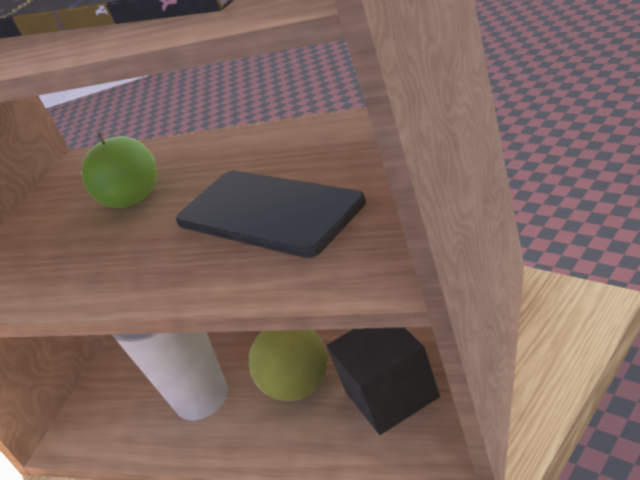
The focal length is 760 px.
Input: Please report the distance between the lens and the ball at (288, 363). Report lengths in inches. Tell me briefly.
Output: Estimated at 23.9 inches.
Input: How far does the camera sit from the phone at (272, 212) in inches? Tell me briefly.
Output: 21.3 inches.
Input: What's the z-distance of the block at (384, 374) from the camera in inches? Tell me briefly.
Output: Estimated at 22.3 inches.
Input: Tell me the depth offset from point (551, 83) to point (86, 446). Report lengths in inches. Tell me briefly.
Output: -61.5 inches.
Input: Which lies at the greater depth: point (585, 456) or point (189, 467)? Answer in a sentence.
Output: My answer is point (585, 456).
